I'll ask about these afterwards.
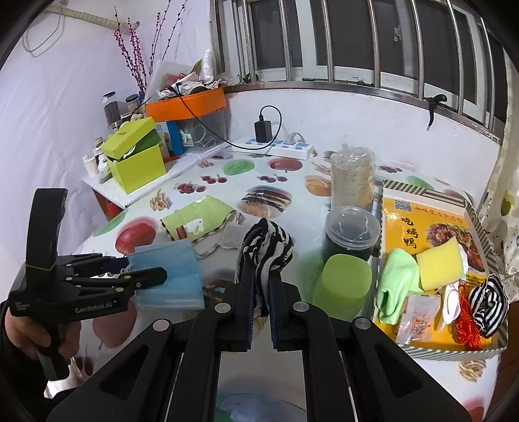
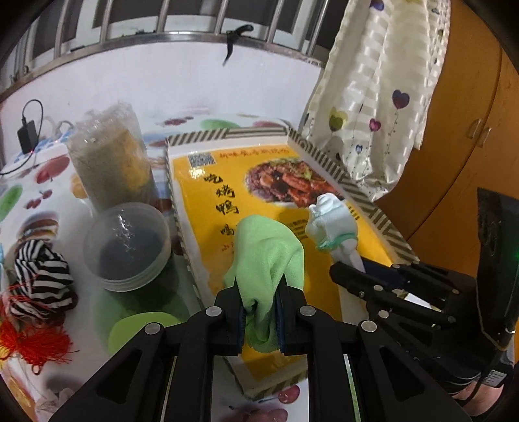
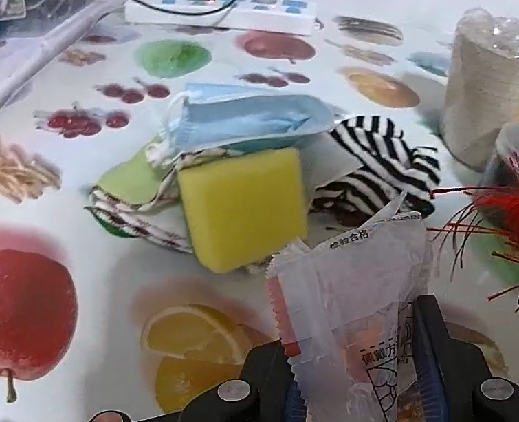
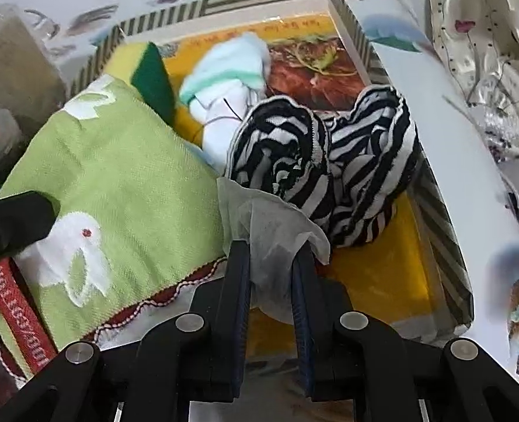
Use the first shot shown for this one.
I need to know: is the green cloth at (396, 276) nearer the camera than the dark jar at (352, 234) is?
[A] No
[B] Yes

B

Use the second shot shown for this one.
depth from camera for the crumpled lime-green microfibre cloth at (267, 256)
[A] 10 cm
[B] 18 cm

A

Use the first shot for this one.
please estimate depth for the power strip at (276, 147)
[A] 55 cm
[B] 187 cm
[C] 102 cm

A

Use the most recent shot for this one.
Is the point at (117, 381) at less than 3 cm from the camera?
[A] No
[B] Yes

A

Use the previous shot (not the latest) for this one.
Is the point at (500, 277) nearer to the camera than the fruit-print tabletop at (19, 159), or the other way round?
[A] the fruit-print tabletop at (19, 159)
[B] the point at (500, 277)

B

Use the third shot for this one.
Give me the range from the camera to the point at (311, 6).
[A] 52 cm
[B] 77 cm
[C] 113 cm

A

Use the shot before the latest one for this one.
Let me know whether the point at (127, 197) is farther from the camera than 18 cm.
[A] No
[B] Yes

B

